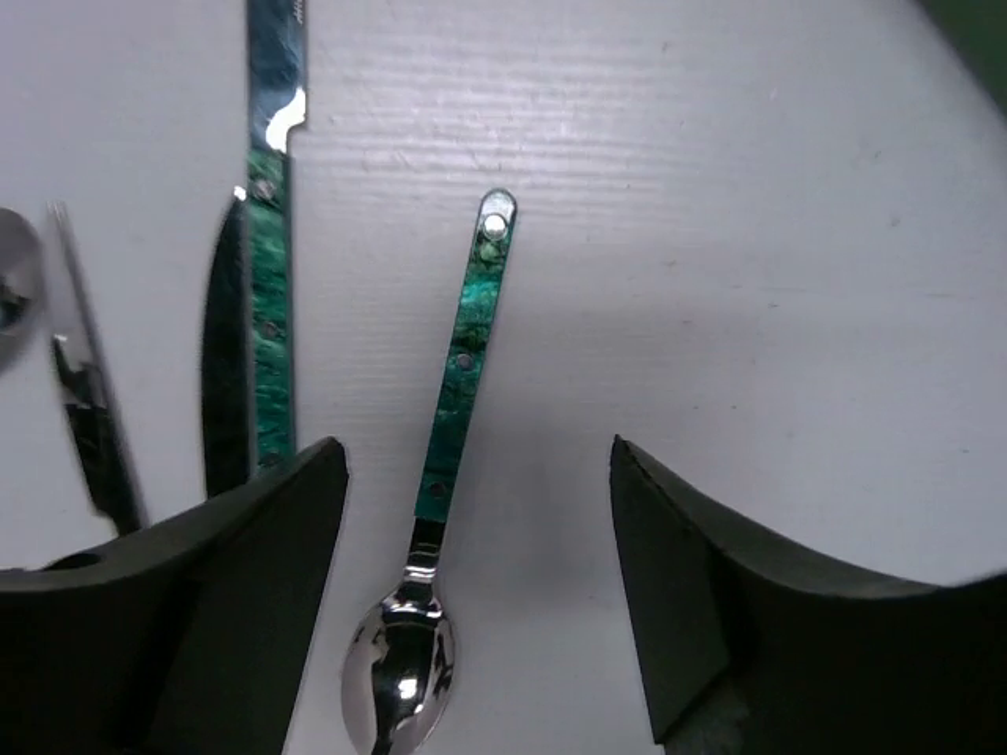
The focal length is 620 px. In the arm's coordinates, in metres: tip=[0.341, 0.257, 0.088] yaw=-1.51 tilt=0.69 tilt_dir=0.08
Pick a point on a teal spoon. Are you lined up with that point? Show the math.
Teal spoon: pixel (457, 401)
Spot straight below the gripper: (490, 395)
Offset right in the image ≈ -0.011 m
Offset up in the image ≈ -0.001 m
Image right, in the arm's axes = (cos(yaw), sin(yaw)) = (cos(-1.51), sin(-1.51)) = (0.061, -0.998)
Image up, in the arm's axes = (-sin(yaw), cos(yaw)) = (0.998, 0.061)
Move = offset right × image right + offset up × image up = -0.011 × (0.061, -0.998) + (-0.001) × (0.998, 0.061) = (-0.002, 0.011) m
New position = tip + move = (0.341, 0.257) + (-0.002, 0.011) = (0.339, 0.268) m
Distance to move = √((-0.002)² + 0.011²) = 0.011 m
Lined up (within 0.02 m)? 0.011 < 0.02, so yes
